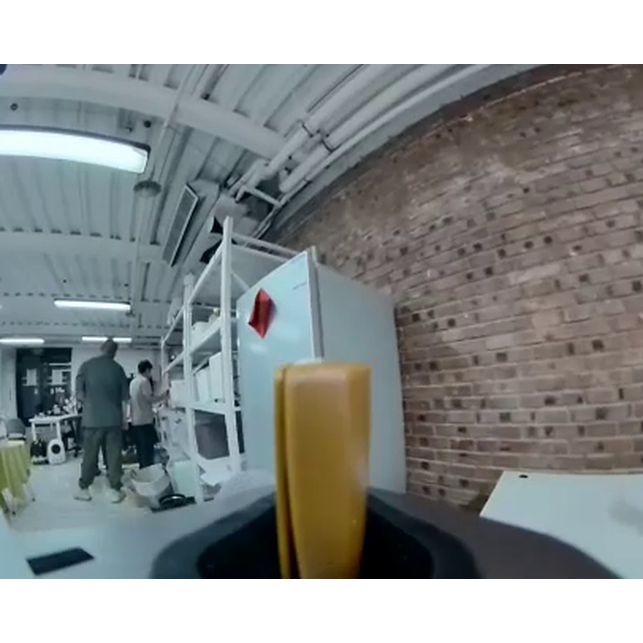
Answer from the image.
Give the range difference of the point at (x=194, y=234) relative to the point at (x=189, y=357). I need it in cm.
Looks like 47 cm.
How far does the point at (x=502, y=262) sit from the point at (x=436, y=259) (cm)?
That's roughly 30 cm.
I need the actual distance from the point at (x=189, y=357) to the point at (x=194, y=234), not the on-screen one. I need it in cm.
Looks like 128 cm.
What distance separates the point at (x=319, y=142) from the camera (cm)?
Looks like 140 cm.
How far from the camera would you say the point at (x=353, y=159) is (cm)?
156 cm, roughly.
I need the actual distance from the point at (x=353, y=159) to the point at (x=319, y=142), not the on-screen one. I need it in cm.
roughly 28 cm
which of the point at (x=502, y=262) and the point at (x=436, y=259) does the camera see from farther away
The point at (x=436, y=259), I'd say.
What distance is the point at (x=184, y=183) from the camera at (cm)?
The camera is 193 cm from the point at (x=184, y=183).
